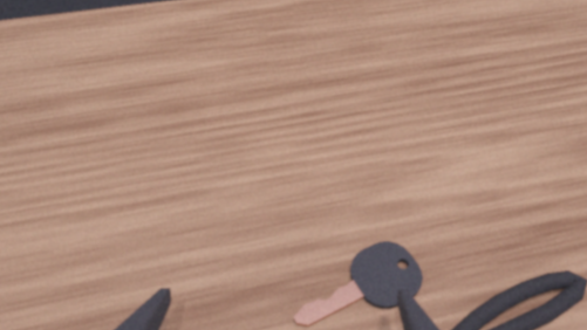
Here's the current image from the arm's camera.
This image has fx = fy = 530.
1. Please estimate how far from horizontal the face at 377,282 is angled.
0°.
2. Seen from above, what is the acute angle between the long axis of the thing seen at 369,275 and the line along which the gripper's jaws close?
29°.
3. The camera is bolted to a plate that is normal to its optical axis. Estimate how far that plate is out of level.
39°.
